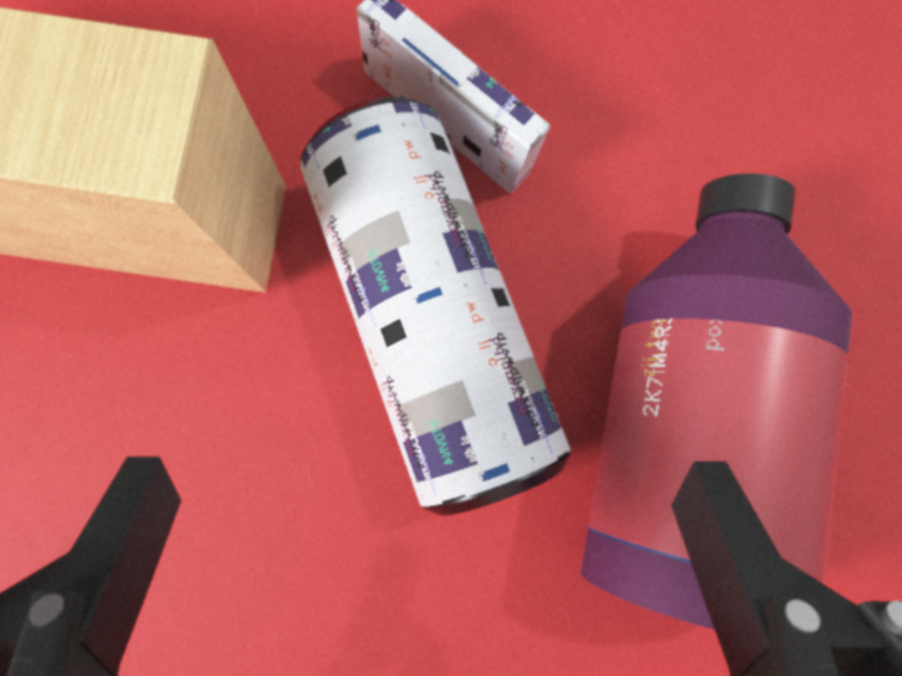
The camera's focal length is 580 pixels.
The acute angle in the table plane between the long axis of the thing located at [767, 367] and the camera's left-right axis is 78 degrees.
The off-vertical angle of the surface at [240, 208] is 0 degrees.
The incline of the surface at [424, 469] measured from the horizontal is 55 degrees.
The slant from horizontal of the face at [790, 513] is 11 degrees.
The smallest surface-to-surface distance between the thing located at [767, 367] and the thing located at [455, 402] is 11 millimetres.
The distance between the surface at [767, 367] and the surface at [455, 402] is 88 millimetres.
